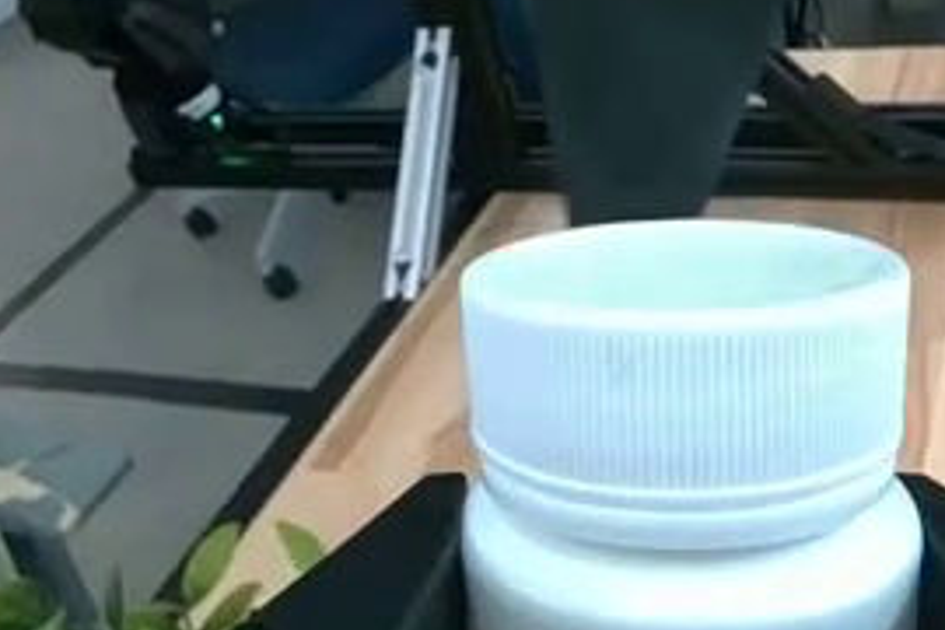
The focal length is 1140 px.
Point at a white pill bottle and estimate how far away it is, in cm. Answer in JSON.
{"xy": [694, 540], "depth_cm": 7.7}
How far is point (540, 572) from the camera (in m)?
0.080
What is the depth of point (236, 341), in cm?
210.6
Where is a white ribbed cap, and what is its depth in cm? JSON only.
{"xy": [687, 344], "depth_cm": 7.3}
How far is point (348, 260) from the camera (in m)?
2.262
